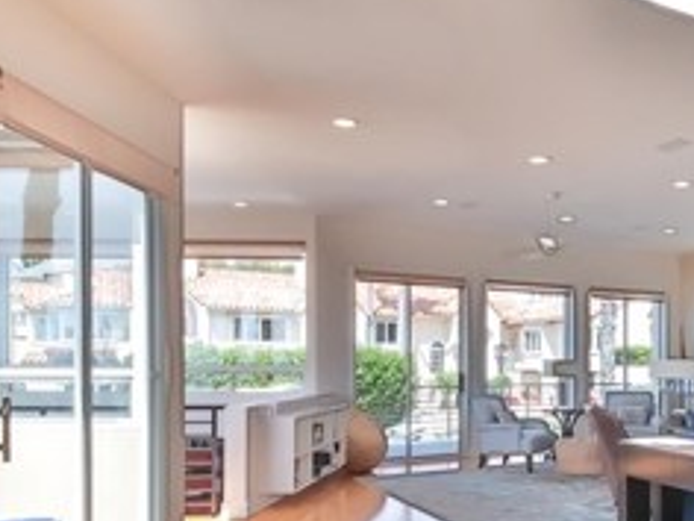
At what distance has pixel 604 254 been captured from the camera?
9.88m

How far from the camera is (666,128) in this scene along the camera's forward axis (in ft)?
15.9

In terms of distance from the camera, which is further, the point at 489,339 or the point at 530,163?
the point at 489,339

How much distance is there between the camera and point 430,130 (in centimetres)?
530

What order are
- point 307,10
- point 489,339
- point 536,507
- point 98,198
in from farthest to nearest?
point 489,339 → point 536,507 → point 98,198 → point 307,10

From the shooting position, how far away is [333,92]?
4699mm

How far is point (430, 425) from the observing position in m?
9.07

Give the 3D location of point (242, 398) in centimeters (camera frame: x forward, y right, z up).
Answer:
(708, -85, -129)

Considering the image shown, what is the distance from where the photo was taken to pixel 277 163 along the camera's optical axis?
645cm

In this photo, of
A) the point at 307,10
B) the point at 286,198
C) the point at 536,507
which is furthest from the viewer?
the point at 286,198

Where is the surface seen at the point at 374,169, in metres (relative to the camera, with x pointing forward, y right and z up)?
(6.45, 0.31, 0.72)

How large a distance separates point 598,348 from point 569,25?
7.15 metres

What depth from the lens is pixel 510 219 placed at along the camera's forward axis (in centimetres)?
847

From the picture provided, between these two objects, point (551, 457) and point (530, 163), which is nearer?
point (530, 163)

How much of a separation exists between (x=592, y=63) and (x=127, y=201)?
2705 mm

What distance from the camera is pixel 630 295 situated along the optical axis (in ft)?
32.7

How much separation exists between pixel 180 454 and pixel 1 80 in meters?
2.29

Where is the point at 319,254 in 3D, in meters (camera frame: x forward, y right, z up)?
(8.55, -0.19, 0.02)

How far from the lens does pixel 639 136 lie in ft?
16.6

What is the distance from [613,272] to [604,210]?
2585mm

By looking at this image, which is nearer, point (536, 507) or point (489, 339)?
point (536, 507)

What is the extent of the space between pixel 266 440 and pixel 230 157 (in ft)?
7.60

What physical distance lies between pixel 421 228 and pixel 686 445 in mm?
5354
